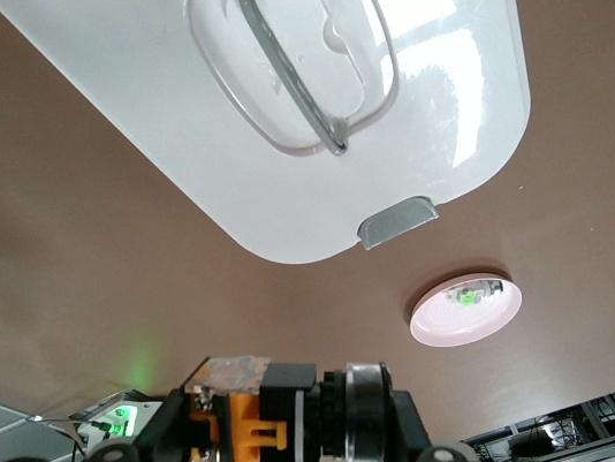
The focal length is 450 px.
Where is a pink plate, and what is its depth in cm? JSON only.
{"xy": [454, 316], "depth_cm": 72.8}
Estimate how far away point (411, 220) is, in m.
0.35
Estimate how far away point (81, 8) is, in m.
0.22
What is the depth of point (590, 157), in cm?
53.5
